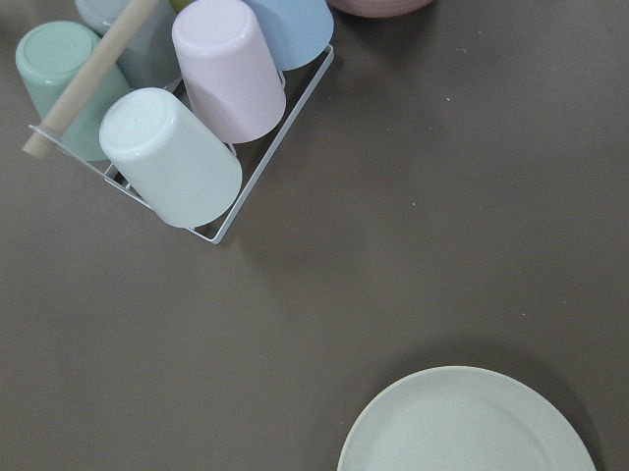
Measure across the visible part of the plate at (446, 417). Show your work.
Actual size ≈ 16.2 cm
Opposite edges: (358, 418), (564, 418)
Apparent size = 564 - 358 = 206 px
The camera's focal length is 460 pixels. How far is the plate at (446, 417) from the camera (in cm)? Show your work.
Depth = focal length * actual size / apparent size = 460 * 16.2 / 206 = 36.2 cm
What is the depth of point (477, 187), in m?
0.423
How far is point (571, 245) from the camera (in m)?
0.404
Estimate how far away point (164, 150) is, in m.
0.287
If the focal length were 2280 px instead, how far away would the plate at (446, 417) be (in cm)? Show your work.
Depth = focal length * actual size / apparent size = 2280 * 16.2 / 206 = 179.3 cm
